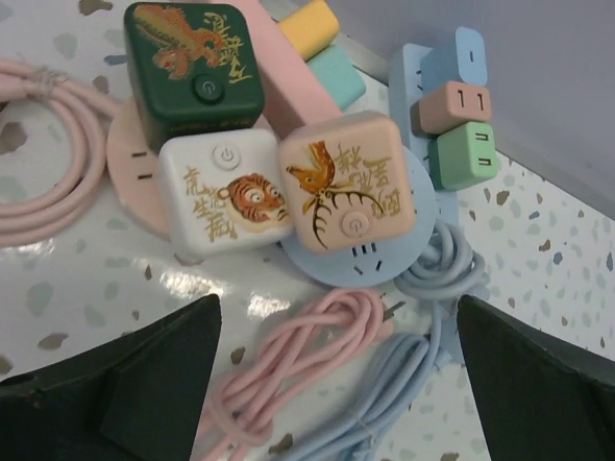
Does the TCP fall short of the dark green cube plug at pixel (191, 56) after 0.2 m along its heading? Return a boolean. False
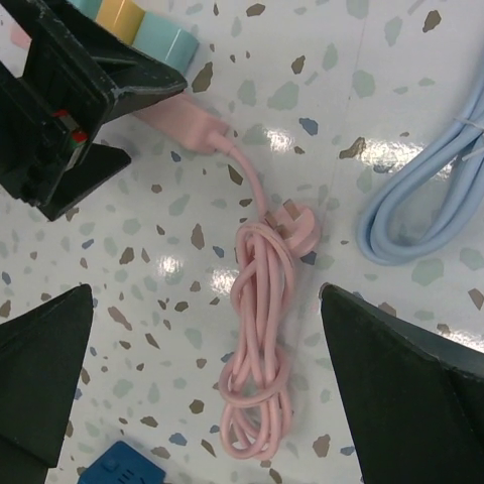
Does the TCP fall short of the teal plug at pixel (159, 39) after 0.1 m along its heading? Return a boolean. True
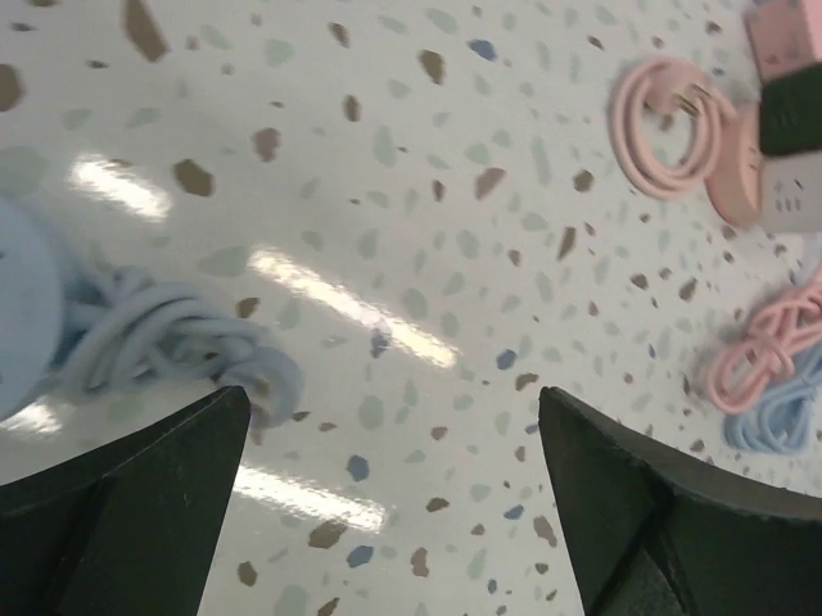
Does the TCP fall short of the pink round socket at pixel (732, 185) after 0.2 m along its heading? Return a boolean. True
